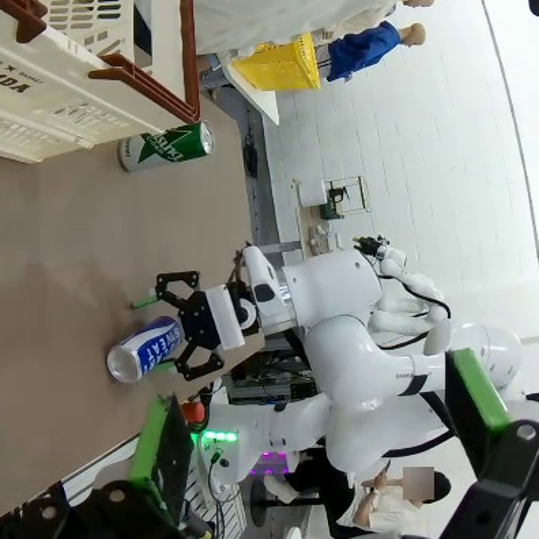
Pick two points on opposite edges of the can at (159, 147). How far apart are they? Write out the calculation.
Physical size ≈ 13.8 cm
Opposite edges: (120, 156), (212, 137)
Size in pixels = √((212 - 120)² + (156 - 137)²) = 94 px
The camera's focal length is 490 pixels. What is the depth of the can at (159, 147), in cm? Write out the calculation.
Distance = focal length × physical size / size in pixels = 490 × 13.8 / 94 = 71.9 cm
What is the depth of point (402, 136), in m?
4.686
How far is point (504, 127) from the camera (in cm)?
439.5
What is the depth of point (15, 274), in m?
0.438
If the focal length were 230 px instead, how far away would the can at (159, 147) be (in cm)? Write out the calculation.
Distance = focal length × physical size / size in pixels = 230 × 13.8 / 94 = 33.8 cm
